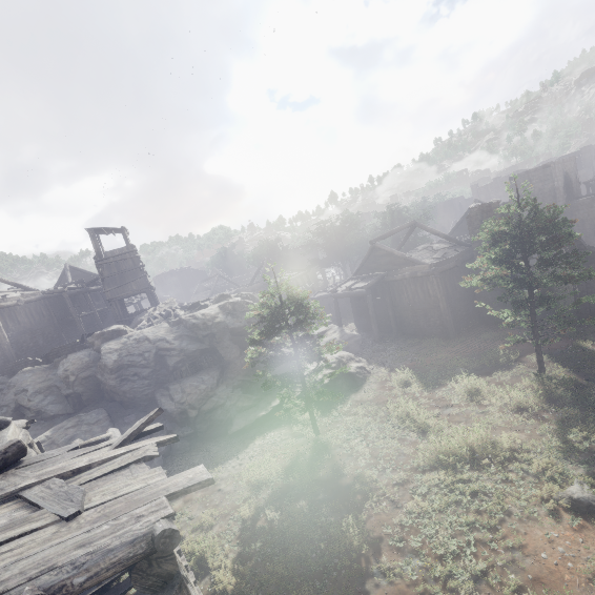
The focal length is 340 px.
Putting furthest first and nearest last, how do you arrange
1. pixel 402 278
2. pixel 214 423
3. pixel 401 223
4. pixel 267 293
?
1. pixel 401 223
2. pixel 402 278
3. pixel 214 423
4. pixel 267 293

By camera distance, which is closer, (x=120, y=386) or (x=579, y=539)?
(x=579, y=539)

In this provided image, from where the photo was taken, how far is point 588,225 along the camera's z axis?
115 feet

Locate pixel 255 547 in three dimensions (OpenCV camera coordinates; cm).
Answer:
(-131, 784, 1016)

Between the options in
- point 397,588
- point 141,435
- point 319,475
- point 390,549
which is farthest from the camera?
point 319,475

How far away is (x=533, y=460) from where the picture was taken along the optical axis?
1080cm

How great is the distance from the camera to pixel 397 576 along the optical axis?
8.28 metres

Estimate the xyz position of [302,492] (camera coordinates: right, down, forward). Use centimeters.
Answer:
(17, 727, 1216)

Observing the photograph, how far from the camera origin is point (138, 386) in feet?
64.3

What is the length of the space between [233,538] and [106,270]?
2518 cm

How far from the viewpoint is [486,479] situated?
10640mm

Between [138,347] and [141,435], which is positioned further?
[138,347]

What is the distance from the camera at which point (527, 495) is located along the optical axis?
31.7ft

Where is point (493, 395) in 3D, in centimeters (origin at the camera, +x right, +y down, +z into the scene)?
(899, 456, 1528)

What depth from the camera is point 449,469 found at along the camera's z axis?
445 inches

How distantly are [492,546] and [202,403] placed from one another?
46.5 feet

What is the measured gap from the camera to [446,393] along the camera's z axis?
1652 centimetres

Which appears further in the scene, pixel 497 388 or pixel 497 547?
pixel 497 388

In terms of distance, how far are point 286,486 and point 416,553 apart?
5.38m

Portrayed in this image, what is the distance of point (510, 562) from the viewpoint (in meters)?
7.88

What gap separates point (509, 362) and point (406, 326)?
9.34 meters

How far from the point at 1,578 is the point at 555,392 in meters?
17.5

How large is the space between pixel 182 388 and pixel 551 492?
16723mm
